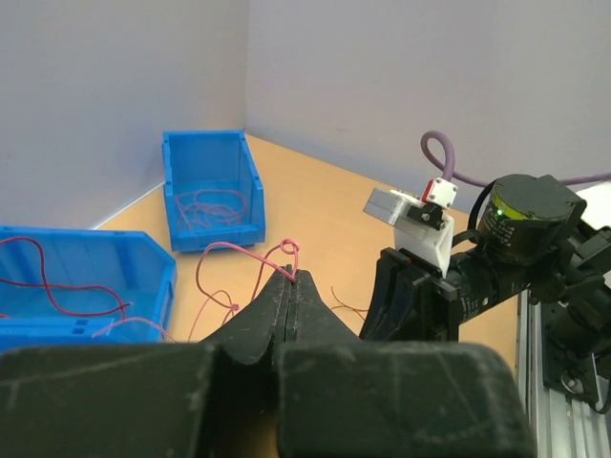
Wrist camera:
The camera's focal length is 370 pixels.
Along the camera's viewing axis, the spot at pixel <382, 225> is 76 cm out.
From the look of it, the spot at pixel <504, 47> is 66 cm from the camera.
Checking the spot at pixel <425, 112> against the spot at pixel <24, 274>, the farther from the camera turns out to be the spot at pixel <425, 112>.
